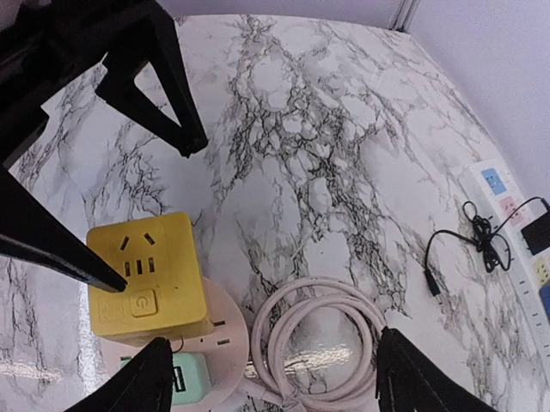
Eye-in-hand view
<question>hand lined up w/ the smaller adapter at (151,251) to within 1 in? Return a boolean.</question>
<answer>false</answer>
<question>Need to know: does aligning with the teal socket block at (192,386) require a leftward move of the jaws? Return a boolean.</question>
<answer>true</answer>
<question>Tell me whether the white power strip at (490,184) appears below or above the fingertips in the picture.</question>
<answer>above</answer>
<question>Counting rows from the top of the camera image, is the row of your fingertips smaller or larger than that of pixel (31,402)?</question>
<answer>smaller</answer>
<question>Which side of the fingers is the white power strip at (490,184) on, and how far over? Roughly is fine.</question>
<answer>right: 26 cm</answer>
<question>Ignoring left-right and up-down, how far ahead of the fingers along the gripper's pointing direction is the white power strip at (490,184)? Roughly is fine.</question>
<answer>roughly 20 cm</answer>
